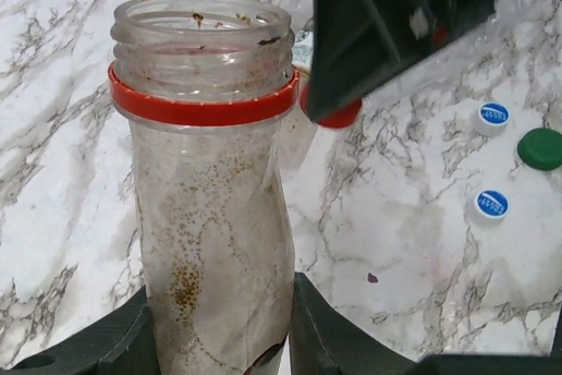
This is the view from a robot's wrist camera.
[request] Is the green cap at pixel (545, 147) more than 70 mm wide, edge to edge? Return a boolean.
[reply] False
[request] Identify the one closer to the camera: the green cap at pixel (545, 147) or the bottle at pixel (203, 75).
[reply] From the camera's viewpoint, the closer of the green cap at pixel (545, 147) and the bottle at pixel (203, 75) is the bottle.
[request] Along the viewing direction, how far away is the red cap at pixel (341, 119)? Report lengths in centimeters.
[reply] From where the picture was taken, the red cap at pixel (341, 119) is about 26 cm away.
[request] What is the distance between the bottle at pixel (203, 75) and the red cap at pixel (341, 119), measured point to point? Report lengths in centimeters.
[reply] Taking depth into account, the bottle at pixel (203, 75) and the red cap at pixel (341, 119) are 20 cm apart.
